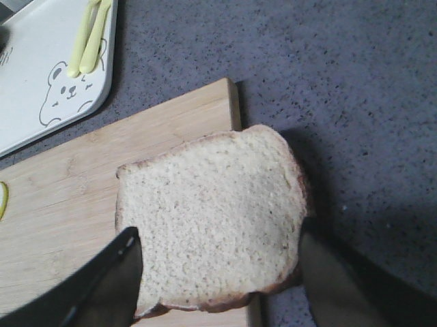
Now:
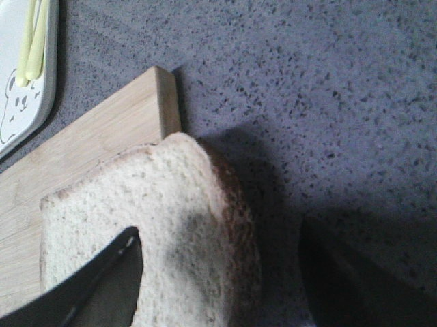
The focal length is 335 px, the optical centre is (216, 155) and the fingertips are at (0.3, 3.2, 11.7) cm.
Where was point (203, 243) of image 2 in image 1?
[280, 198]
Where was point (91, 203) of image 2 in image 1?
[174, 171]
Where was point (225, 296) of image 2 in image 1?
[299, 230]
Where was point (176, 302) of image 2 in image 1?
[256, 237]
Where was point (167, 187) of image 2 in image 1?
[249, 161]
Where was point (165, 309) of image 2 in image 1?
[246, 243]
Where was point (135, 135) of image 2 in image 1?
[206, 126]
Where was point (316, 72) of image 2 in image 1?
[356, 98]
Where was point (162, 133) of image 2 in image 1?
[232, 127]
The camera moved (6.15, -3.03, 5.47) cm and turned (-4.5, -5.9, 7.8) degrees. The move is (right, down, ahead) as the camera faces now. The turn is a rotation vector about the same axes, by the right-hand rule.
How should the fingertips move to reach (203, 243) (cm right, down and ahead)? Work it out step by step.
Same point in image 1: (280, 198)
Lens distortion: small
With the camera's turn undone = (280, 198) rotated by (4.5, 5.9, -7.8) degrees = (320, 161)
Shift in x = 320 - 203 = 117 px
Pixels from centre = 320 - 216 = 104 px
Depth = (focal length × move right - pixels from centre × move ahead) / shift = (335 × 6.15 - 104 × 5.47) / 117 = (2060.25 - 568.88) / 117 = 1491.37 / 117 = 12.7 cm
Right of the camera = (x - centre x) × depth / focal length = (203 - 216) × 12.7 / 335 = -0.5 cm
Down from the camera = (y - centre y) × depth / focal length = (243 - 155) × 12.7 / 335 = 3.3 cm
Offset = (right, down, depth) - fingertips = (-0.5, 3.3, 12.7) - (0.3, 3.2, 11.7) = (-0.8, 0.1, 1.0) cm
Between the fingers? maybe
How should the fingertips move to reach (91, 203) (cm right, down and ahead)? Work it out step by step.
Same point in image 1: (174, 171)
Lens distortion: small
With the camera's turn undone = (174, 171) rotated by (4.5, 5.9, -7.8) degrees = (209, 148)
Shift in x = 209 - 91 = 118 px
Pixels from centre = 209 - 216 = -7 px
Depth = (focal length × move right - pixels from centre × move ahead) / shift = (335 × 6.15 - (-7) × 5.47) / 118 = (2060.25 - (-38.29)) / 118 = 2098.54 / 118 = 17.8 cm
Right of the camera = (x - centre x) × depth / focal length = (91 - 216) × 17.8 / 335 = -6.6 cm
Down from the camera = (y - centre y) × depth / focal length = (203 - 155) × 17.8 / 335 = 2.6 cm
Offset = (right, down, depth) - fingertips = (-6.6, 2.6, 17.8) - (0.3, 3.2, 11.7) = (-6.9, -0.6, 6.1) cm
Between the fingers? no
